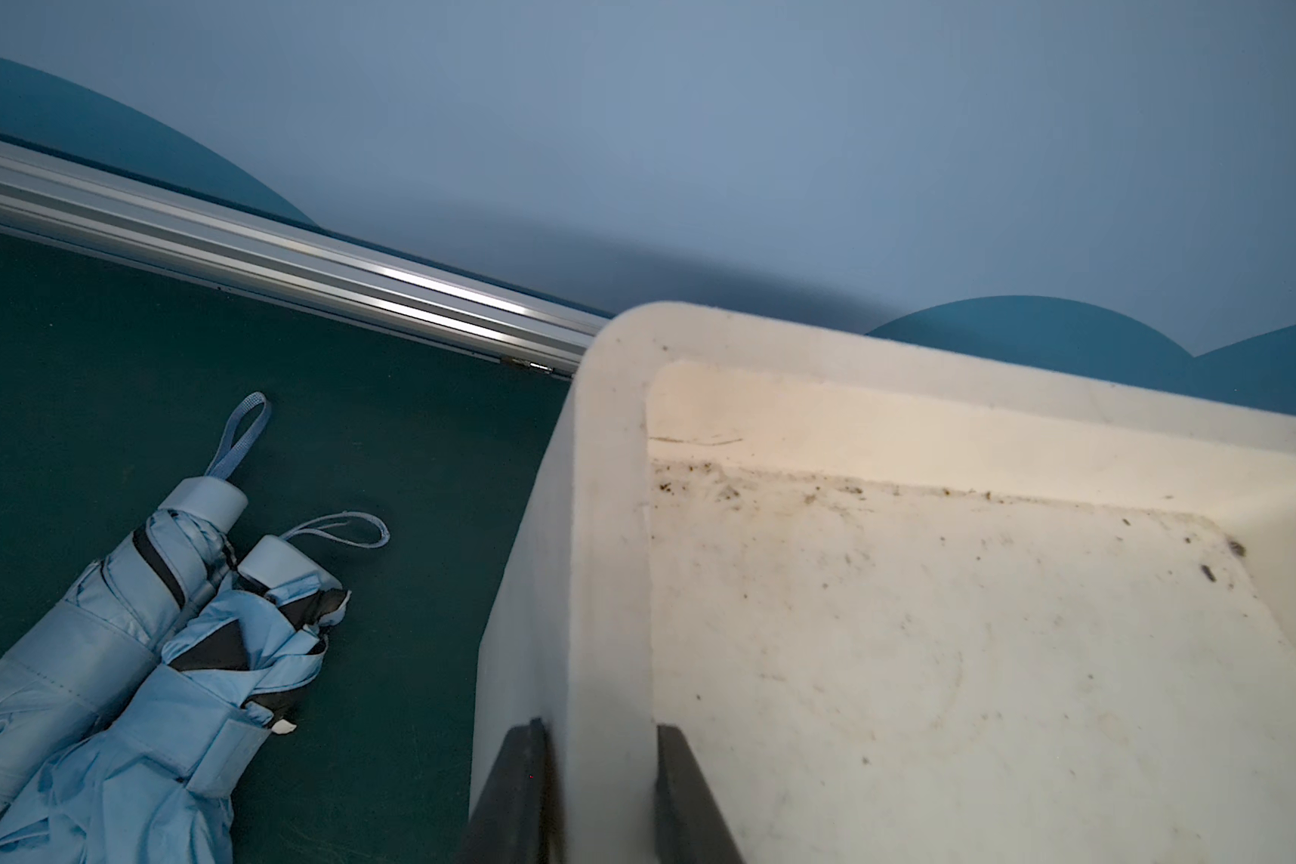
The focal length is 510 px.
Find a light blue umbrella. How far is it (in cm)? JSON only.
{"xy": [69, 673], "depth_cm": 23.3}
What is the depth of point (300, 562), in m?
0.289
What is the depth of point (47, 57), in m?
0.289
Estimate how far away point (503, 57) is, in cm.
26.6
